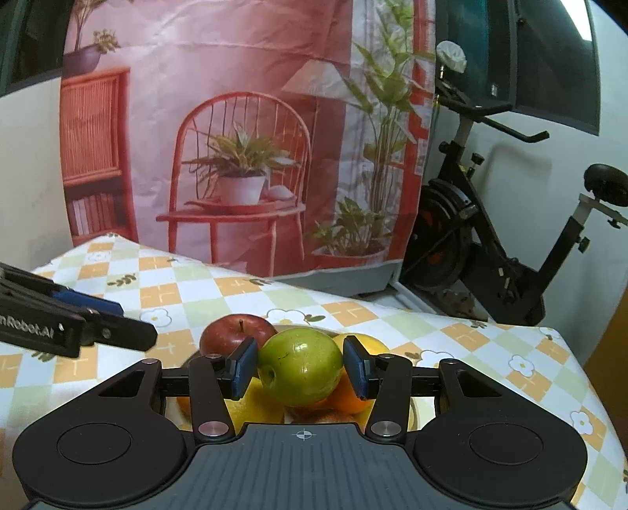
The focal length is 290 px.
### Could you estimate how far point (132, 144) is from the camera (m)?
I'd estimate 0.625m.

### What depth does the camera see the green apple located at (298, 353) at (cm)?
The camera is 13.0cm from the green apple located at (298, 353).

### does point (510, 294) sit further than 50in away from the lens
No.

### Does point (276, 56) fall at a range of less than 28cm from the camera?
No.

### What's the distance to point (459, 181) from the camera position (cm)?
I'd say 101.8cm.

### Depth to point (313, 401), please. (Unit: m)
Estimated at 0.130m.

